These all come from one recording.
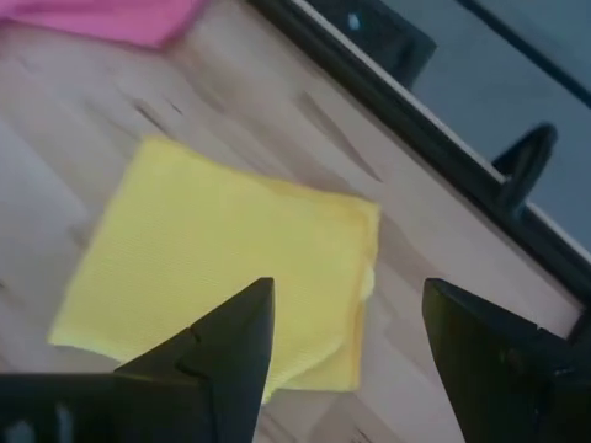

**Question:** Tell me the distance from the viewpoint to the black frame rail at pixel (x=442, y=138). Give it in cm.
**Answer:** 33.0

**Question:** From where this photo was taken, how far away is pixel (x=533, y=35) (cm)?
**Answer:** 158.5

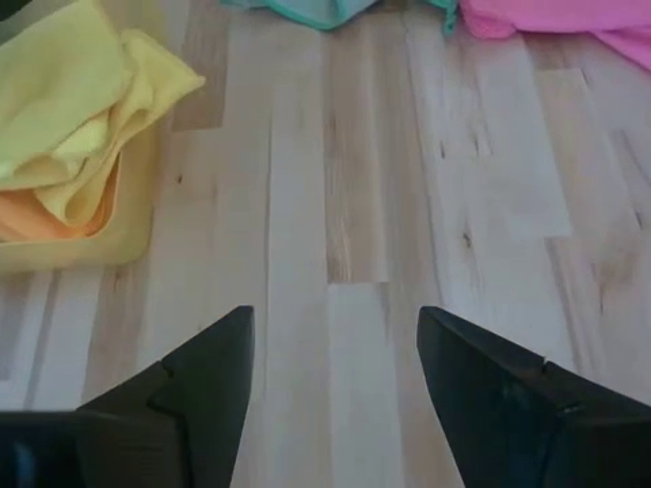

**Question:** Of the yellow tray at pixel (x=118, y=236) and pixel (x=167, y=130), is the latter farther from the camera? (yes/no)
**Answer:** Yes.

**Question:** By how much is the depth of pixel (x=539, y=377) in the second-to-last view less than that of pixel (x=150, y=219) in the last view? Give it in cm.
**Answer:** 28.6

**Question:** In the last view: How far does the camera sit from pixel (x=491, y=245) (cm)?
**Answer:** 32.1

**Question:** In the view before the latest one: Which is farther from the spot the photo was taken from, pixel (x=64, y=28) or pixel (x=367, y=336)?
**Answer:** pixel (x=64, y=28)

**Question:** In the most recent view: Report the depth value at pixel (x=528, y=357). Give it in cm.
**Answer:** 7.9

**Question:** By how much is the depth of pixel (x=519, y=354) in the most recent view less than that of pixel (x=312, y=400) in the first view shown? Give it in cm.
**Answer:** 18.7

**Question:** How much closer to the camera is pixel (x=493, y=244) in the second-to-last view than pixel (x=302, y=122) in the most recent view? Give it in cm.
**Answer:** 5.2

